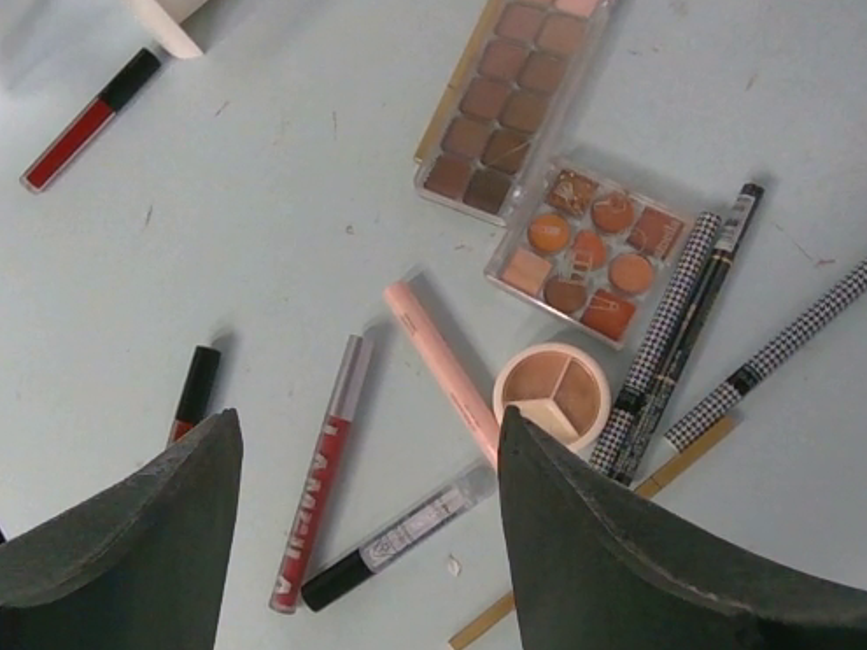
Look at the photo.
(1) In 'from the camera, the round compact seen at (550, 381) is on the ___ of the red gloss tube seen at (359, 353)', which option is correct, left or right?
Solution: right
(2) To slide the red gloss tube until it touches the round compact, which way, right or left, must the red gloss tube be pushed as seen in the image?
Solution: right
